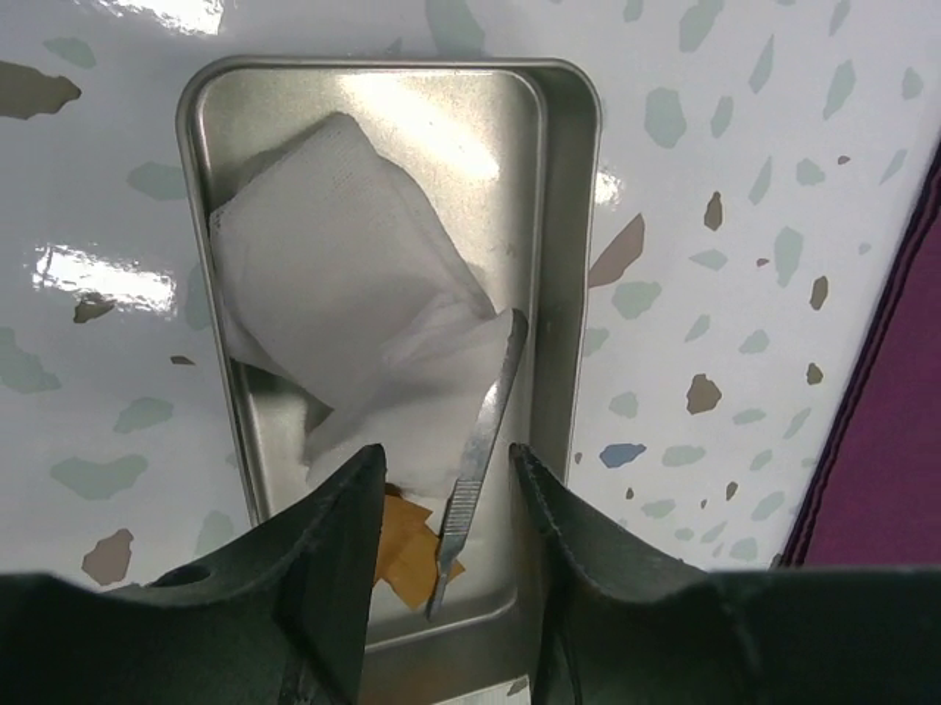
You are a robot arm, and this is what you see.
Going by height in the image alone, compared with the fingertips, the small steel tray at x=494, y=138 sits higher.
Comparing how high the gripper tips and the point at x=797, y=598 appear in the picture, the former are higher.
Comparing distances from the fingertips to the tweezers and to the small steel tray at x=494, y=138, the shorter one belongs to the tweezers.
